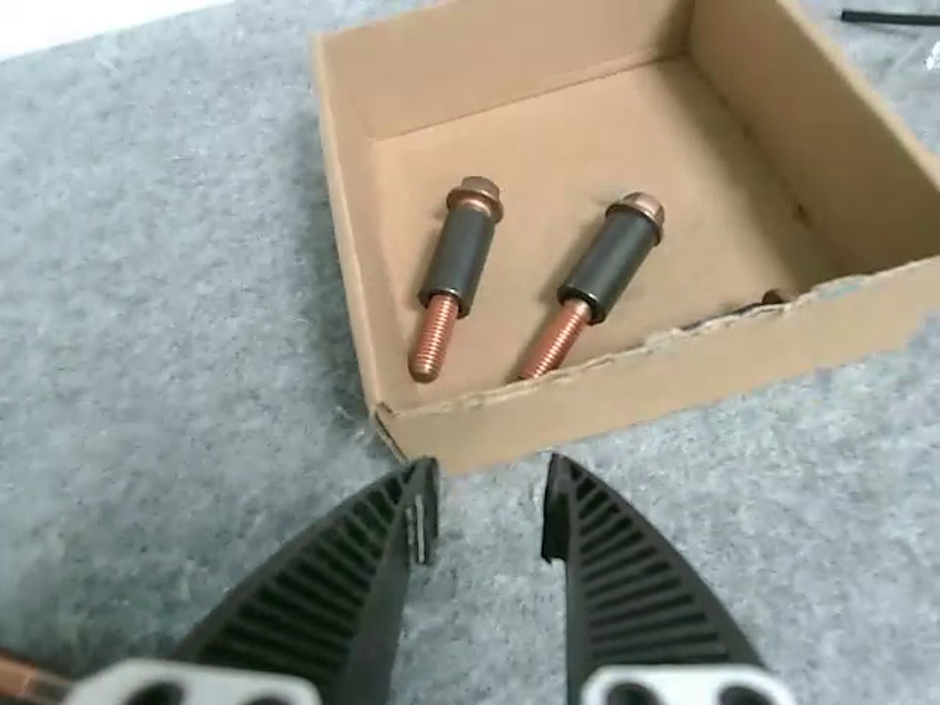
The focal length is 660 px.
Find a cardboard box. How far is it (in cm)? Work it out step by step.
Location: (617, 389)
Endpoints: (341, 266), (896, 118)
Span in pixels = sqrt((896 - 341)^2 + (266 - 118)^2) = 574 px
Actual span: about 15.2 cm
Depth = focal length * actual span / span in pixels = 660 * 15.2 / 574 = 17.5 cm
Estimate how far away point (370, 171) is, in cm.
25.7
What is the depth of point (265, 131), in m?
0.29
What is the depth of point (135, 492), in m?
0.20
